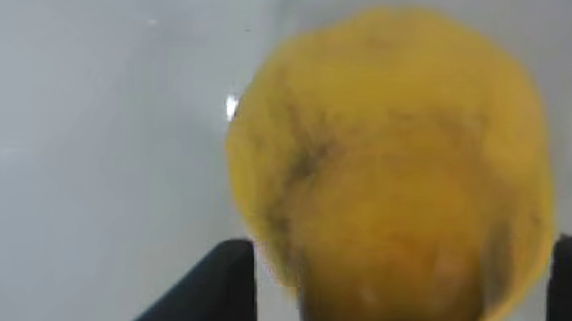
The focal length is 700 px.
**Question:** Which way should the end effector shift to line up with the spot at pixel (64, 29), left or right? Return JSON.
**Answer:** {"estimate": "left"}

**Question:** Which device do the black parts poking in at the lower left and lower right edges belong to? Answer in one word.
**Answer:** Gripper

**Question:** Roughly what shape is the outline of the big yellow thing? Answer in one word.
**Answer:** Round

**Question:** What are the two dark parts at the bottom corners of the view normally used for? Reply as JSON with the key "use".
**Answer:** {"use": "grasping objects"}

